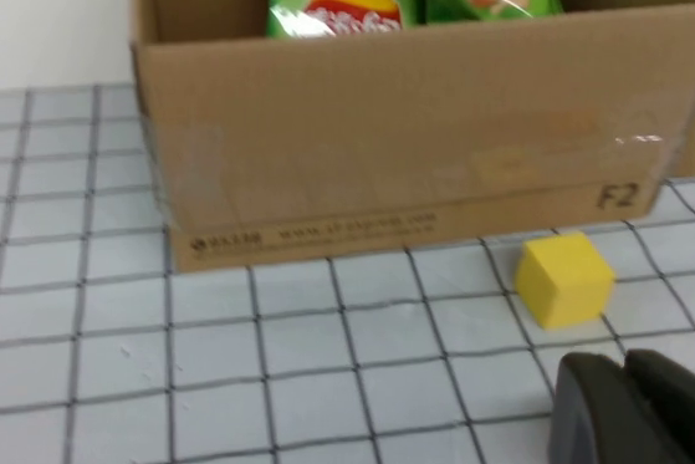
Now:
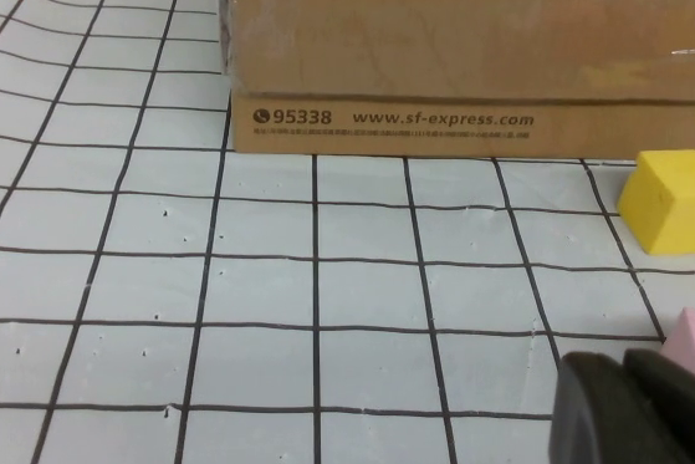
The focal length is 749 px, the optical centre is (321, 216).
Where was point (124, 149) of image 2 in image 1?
[75, 286]
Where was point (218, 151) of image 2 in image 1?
[162, 276]
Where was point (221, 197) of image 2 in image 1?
[172, 325]
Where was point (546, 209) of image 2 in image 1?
[455, 295]
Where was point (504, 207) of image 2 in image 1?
[420, 299]
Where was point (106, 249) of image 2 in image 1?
[78, 397]
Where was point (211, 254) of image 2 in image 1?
[172, 387]
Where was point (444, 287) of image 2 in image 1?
[378, 390]
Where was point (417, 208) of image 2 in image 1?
[346, 311]
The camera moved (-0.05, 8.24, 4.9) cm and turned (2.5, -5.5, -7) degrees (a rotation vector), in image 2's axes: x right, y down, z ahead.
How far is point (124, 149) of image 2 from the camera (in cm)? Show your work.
Match in image 1: (75, 286)
Lens distortion: small
Without the rotation = (75, 286) rotated by (-2.5, 5.5, 7) degrees = (143, 291)
Disparity in y = 291 - 149 = 142 px
Pixels from centre = 291 - 216 = 75 px
Depth = (focal length × move down - pixels from centre × move ahead) / disparity = (749 × 8.24 - 75 × 4.9) / 142 = (6171.76 - 367.5) / 142 = 5804.26 / 142 = 40.9 cm
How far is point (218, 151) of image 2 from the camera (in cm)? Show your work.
Match in image 1: (162, 276)
Lens distortion: small
Without the rotation = (162, 276) rotated by (-2.5, 5.5, 7) degrees = (227, 292)
Disparity in y = 292 - 151 = 141 px
Pixels from centre = 292 - 216 = 76 px
Depth = (focal length × move down - pixels from centre × move ahead) / disparity = (749 × 8.24 - 76 × 4.9) / 141 = (6171.76 - 372.4) / 141 = 5799.36 / 141 = 41.1 cm
